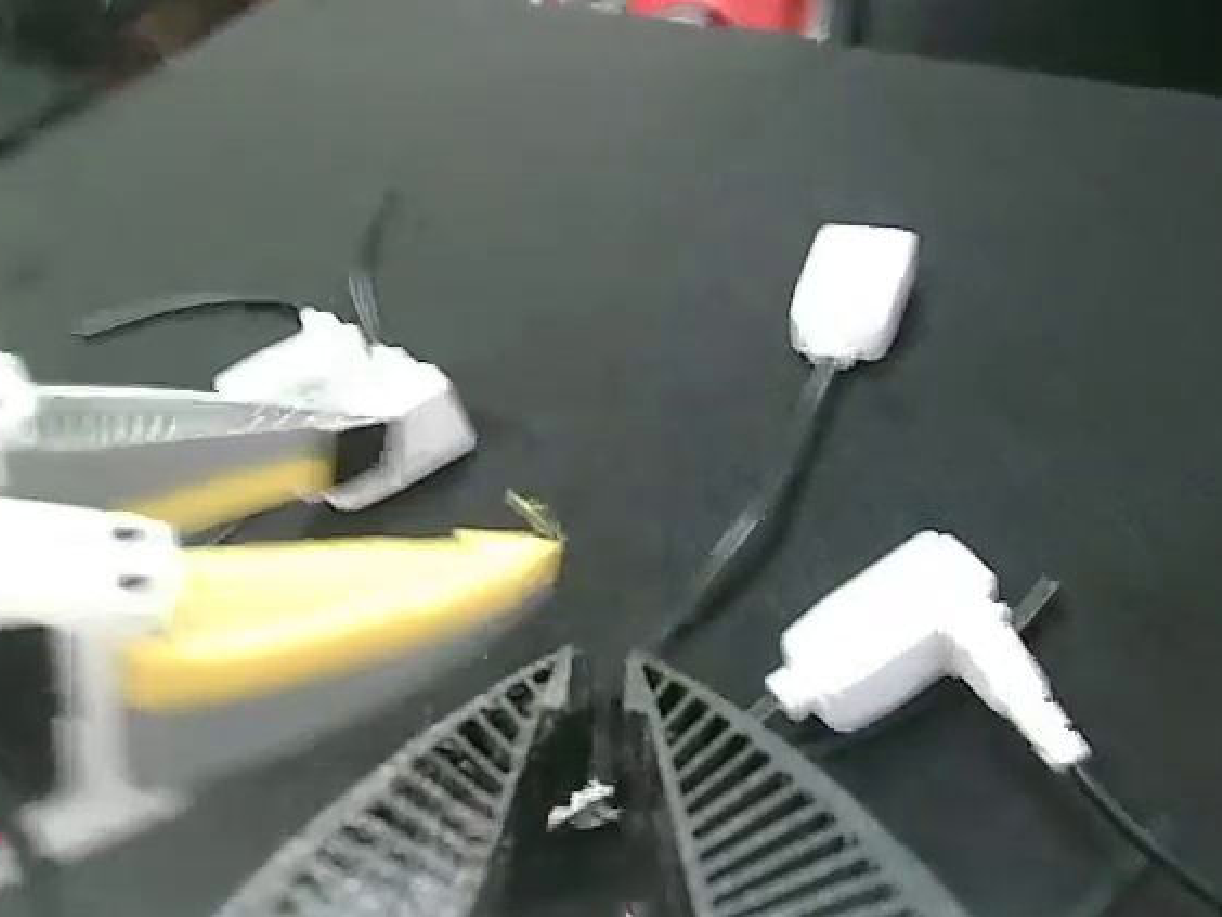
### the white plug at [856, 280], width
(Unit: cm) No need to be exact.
About 3 centimeters across.

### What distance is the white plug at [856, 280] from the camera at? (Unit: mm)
I'd estimate 313 millimeters.

